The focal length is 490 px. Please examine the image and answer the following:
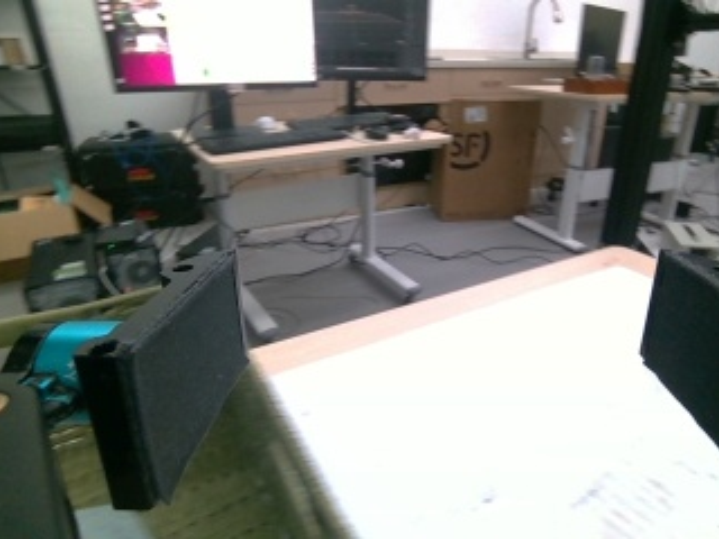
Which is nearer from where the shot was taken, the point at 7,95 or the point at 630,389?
the point at 630,389

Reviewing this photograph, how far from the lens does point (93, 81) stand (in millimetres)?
2604

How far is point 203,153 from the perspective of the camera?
54.68 inches

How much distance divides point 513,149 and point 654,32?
1434 mm

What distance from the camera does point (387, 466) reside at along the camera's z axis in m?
0.357

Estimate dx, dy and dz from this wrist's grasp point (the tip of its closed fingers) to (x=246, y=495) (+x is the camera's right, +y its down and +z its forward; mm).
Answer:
(-91, 138, 208)

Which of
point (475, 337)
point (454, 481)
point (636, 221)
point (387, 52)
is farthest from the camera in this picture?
point (387, 52)

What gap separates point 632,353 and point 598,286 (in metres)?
0.153

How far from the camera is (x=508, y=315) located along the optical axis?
1.792 ft

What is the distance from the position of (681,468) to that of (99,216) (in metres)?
2.519

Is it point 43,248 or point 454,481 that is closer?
point 454,481

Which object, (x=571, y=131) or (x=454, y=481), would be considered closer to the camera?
(x=454, y=481)

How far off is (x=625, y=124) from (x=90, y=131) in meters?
2.574

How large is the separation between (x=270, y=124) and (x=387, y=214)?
121.2cm

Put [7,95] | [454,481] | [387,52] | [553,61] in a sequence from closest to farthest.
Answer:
[454,481] → [387,52] → [7,95] → [553,61]

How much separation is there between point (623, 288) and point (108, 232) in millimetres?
1596

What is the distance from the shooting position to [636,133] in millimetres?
1324

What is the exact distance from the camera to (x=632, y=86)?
1.306 m

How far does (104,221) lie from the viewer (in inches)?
93.54

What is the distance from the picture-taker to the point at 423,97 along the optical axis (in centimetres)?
279.5

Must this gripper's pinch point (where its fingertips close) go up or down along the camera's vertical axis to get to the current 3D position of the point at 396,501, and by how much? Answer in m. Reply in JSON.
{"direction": "down", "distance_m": 0.150}

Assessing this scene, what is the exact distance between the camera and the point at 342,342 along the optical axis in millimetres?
513

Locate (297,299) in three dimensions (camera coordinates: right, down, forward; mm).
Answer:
(-237, 119, 1948)

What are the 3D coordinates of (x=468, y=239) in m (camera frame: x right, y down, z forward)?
(0.568, -0.157, 2.488)

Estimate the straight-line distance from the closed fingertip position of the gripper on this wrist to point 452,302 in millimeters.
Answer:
481

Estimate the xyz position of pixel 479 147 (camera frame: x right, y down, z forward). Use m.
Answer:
(0.655, -0.663, 2.592)

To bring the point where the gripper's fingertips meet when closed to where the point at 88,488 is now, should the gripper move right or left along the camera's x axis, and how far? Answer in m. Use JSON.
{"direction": "left", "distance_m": 0.197}
